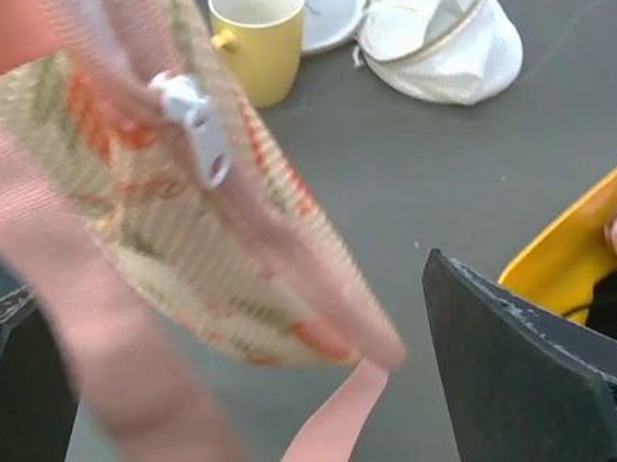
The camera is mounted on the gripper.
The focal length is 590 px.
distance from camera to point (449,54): 50 centimetres
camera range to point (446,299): 14 centimetres
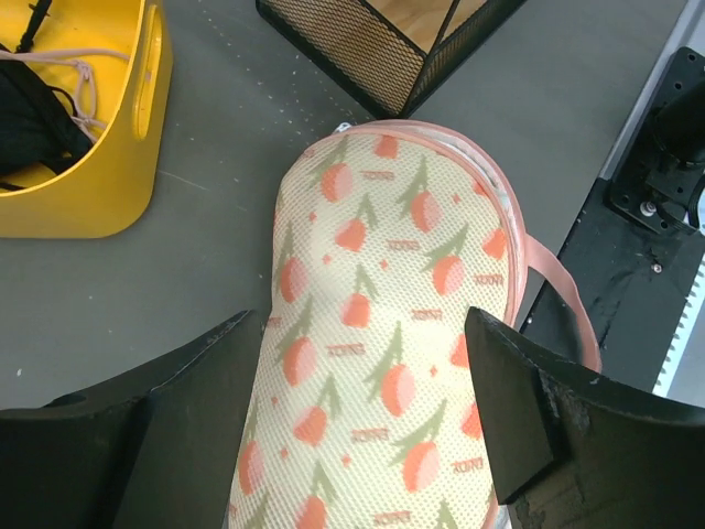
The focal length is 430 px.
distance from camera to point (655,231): 37 centimetres
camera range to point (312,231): 28 centimetres
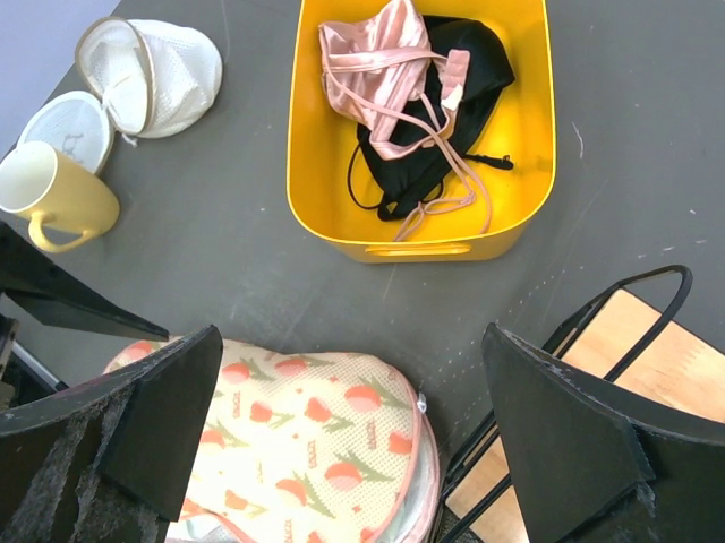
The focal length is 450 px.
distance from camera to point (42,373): 51 centimetres
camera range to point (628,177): 42 centimetres
